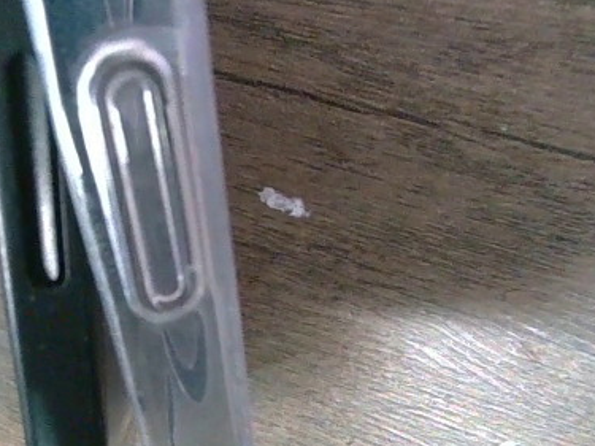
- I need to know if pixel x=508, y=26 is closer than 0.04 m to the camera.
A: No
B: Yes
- A
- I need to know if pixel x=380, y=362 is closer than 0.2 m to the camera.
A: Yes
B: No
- A
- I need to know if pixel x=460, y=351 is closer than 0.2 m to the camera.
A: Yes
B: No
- A
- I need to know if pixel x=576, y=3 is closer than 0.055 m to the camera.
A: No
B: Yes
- A
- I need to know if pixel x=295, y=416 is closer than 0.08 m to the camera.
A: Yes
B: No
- B
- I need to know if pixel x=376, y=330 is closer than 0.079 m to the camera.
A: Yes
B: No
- B
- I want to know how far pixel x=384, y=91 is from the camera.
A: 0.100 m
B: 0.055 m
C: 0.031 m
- A
